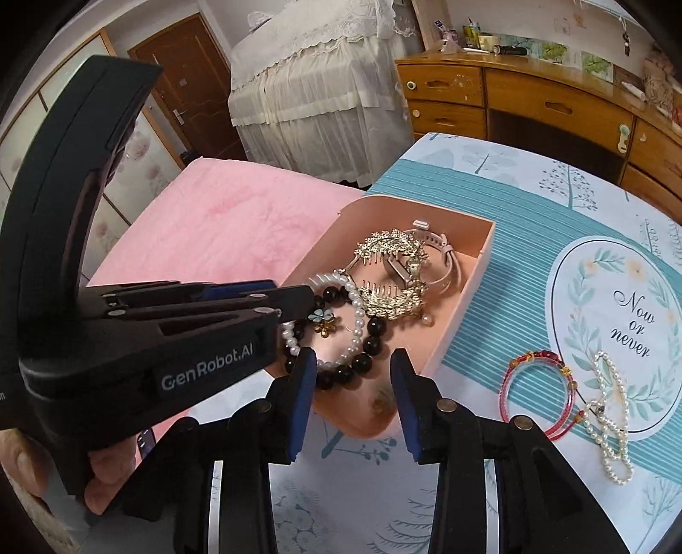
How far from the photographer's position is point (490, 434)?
68 mm

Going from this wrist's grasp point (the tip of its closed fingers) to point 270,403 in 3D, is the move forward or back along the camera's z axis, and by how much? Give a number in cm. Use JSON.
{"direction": "back", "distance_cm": 5.0}

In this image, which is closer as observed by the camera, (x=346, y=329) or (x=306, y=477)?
(x=306, y=477)

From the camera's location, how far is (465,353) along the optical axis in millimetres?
178

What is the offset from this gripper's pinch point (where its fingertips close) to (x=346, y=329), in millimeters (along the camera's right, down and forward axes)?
(-6, -6, 89)

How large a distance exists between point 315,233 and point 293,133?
1.155 m

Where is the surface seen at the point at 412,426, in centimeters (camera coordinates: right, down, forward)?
(2.0, 4.3, 7.5)

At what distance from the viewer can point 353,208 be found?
0.770ft

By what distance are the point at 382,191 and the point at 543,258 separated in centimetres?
20.4

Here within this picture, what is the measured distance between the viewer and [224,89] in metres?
1.974

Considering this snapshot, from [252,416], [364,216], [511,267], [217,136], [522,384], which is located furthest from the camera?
[217,136]

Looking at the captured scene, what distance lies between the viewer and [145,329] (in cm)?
4.7

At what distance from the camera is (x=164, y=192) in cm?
125.5

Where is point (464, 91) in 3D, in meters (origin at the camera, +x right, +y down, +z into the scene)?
(0.380, -0.676, 0.628)

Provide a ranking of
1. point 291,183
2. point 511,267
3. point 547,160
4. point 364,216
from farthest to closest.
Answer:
point 291,183
point 547,160
point 364,216
point 511,267

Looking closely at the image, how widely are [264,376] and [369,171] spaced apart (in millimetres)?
1183

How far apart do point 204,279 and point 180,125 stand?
8.549 feet

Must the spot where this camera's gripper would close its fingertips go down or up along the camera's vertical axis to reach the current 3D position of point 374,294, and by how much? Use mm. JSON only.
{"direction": "up", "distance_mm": 35}

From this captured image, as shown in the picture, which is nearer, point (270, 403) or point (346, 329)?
point (270, 403)

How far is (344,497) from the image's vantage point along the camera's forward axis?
143mm

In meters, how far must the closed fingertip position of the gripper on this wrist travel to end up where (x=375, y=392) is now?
0.065

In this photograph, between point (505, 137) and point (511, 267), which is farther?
point (505, 137)

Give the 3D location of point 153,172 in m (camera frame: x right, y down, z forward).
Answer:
(-1.784, -1.078, 1.664)

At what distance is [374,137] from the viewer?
3.198 ft

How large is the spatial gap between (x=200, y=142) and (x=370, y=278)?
2.998 metres

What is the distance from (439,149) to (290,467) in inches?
16.89

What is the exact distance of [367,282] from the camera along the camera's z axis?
0.781ft
